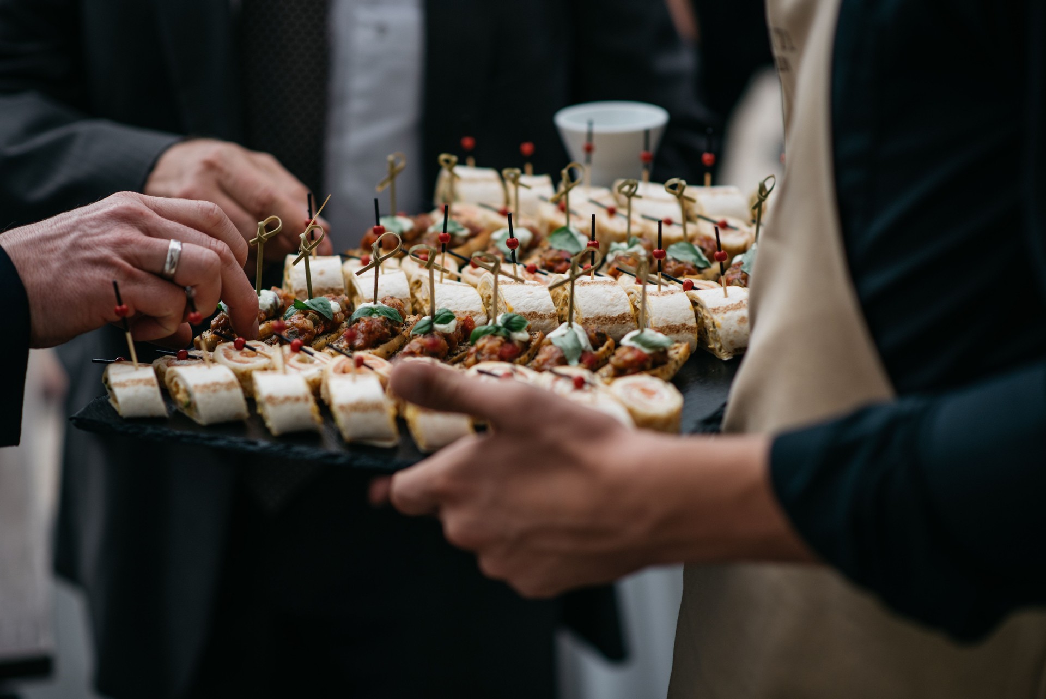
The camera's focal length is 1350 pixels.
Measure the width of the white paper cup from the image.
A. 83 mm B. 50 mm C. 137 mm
A. 83 mm
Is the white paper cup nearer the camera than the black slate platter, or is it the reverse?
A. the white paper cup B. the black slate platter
B. the black slate platter
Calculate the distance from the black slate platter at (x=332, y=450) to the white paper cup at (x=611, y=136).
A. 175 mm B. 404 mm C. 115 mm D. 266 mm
B. 404 mm
